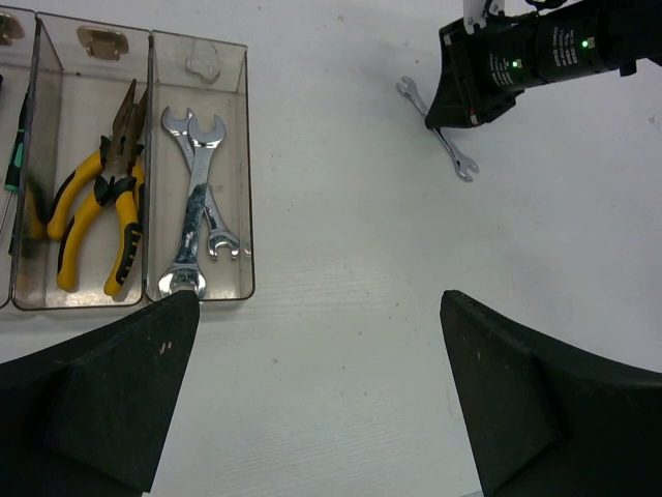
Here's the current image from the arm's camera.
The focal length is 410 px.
Operator: Which one is closer to the lens, pixel (563, 308) or pixel (493, 473), in this image?
Robot: Pixel (493, 473)
Operator: Which one is closer to the lens, pixel (509, 454) or pixel (544, 173), in this image?
Robot: Pixel (509, 454)
Operator: Which one is closer to the lens, pixel (458, 432) or pixel (139, 191), in this image?
Robot: Pixel (139, 191)
